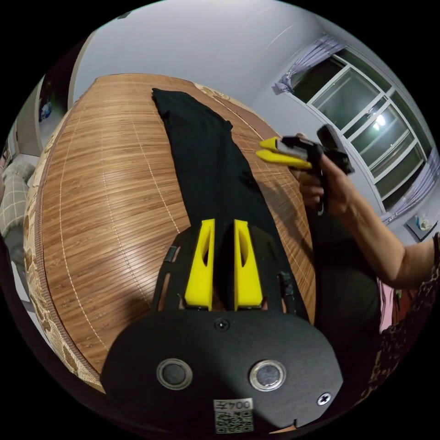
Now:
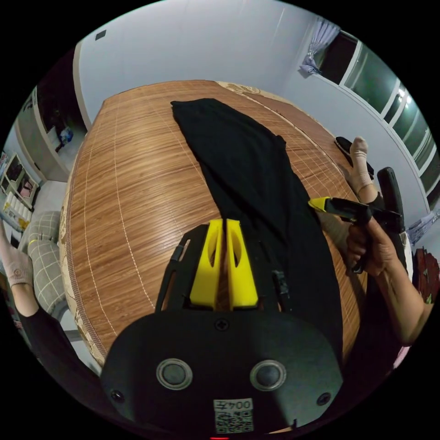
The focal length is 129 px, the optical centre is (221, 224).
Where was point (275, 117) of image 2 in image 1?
[233, 115]
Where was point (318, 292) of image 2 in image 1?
[251, 213]
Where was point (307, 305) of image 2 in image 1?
[239, 217]
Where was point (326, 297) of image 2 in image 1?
[260, 221]
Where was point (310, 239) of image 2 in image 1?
[241, 177]
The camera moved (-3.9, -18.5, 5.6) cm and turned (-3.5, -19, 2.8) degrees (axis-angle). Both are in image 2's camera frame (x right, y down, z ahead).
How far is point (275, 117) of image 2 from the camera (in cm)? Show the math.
Match in image 1: (233, 115)
Lens distortion: too large to triangulate
Estimated depth ≈ 51.8 cm
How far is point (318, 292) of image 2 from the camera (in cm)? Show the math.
Match in image 1: (251, 213)
Lens distortion: too large to triangulate
Estimated depth ≈ 19.6 cm
